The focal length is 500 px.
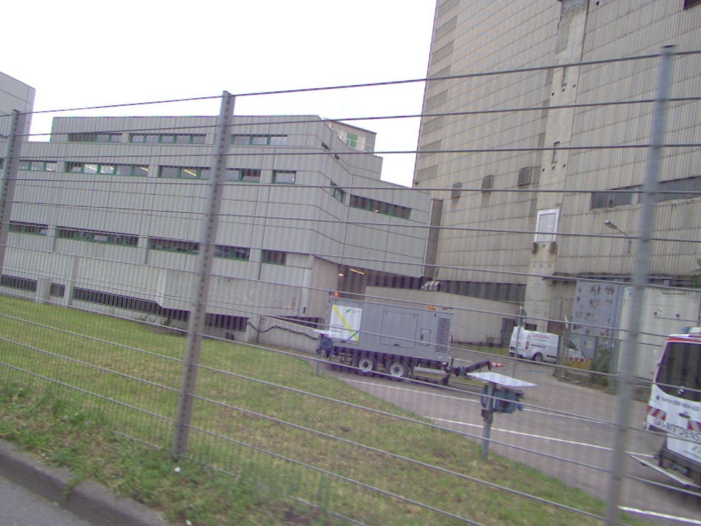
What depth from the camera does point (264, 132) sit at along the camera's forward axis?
126 inches

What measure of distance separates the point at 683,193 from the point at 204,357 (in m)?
11.3

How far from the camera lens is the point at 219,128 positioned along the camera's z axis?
3.37 m

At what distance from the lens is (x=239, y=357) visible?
44.7 feet

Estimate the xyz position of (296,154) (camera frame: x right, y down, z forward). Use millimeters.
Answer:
(-344, -652, 3111)

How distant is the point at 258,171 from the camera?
26.3 m

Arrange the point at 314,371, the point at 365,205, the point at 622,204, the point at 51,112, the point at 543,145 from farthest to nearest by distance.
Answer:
the point at 622,204 → the point at 365,205 → the point at 314,371 → the point at 51,112 → the point at 543,145

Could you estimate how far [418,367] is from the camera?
1577 centimetres

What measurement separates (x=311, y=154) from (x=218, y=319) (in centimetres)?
1860

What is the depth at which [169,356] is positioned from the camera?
11.2 meters

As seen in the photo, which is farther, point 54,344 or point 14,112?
point 54,344

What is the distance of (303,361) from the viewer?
1674cm

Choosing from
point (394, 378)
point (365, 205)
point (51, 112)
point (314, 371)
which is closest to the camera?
point (51, 112)

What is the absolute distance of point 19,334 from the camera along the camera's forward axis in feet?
36.2

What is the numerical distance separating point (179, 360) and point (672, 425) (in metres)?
9.26

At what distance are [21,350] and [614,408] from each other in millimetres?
17832

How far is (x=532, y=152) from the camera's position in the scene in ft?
8.36

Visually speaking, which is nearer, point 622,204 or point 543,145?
point 543,145

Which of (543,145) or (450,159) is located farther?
(450,159)

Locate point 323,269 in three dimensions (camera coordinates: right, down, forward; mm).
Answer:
(-1543, 350, 27134)

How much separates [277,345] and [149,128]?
56.9 ft

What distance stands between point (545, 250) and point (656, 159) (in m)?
40.5

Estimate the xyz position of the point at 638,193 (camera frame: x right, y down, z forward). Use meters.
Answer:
(1.28, -0.30, 2.35)
